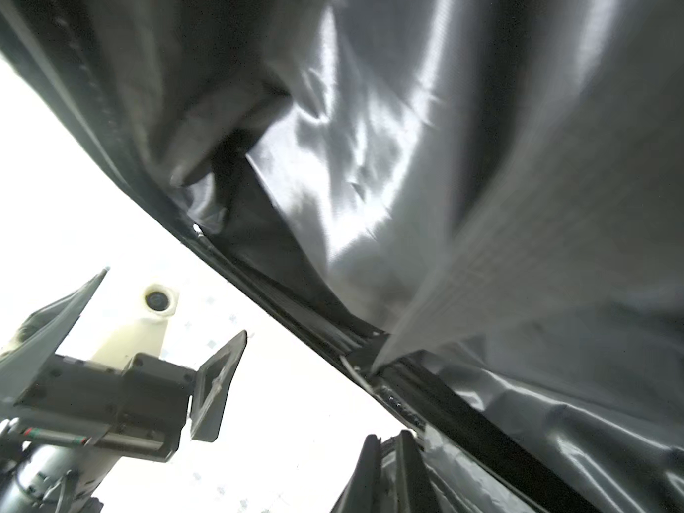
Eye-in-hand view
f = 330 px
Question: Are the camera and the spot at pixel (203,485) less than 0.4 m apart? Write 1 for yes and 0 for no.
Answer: 0

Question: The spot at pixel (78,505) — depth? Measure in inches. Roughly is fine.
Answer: The camera is 10 in from the spot at pixel (78,505).

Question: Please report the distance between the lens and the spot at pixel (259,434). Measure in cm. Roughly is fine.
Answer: It's roughly 72 cm from the lens.

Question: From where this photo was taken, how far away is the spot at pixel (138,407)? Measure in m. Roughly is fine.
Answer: Depth: 0.25 m.

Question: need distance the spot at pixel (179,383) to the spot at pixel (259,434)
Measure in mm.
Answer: Roughly 516 mm.

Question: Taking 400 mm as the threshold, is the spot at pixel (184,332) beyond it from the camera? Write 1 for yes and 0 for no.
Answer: 1

